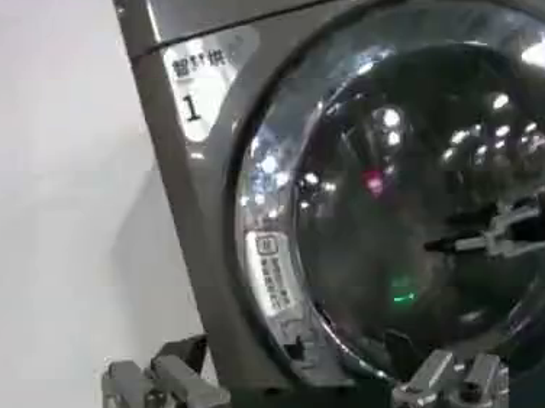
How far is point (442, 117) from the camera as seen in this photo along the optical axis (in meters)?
0.633

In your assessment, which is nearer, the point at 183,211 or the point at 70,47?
the point at 183,211

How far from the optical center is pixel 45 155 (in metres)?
1.293

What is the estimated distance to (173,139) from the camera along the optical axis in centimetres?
60.7

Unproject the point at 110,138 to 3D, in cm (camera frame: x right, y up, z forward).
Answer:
(-43.6, 17.6, 131.1)

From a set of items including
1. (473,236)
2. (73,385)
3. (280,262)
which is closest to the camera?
(473,236)

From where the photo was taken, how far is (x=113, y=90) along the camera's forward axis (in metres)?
1.326

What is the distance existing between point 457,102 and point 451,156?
72 millimetres

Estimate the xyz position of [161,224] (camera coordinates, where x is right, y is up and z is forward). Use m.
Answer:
(-0.298, -0.058, 1.294)

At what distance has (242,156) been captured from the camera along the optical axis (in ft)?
1.972

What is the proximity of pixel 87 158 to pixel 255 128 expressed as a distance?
2.788 feet

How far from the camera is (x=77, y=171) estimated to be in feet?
4.245

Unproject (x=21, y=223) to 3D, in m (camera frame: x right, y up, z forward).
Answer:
(-0.664, -0.053, 1.268)

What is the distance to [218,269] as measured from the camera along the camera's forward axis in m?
0.601

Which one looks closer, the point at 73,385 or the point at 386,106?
the point at 386,106

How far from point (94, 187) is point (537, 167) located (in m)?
1.057

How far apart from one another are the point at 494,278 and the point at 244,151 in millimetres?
370

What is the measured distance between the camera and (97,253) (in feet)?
4.176

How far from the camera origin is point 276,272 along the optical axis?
59.0cm

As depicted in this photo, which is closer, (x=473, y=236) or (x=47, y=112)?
(x=473, y=236)

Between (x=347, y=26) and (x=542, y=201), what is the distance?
1.015 ft

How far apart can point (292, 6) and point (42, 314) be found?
1.043 m

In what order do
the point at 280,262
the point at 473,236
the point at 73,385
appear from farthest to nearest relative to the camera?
1. the point at 73,385
2. the point at 280,262
3. the point at 473,236
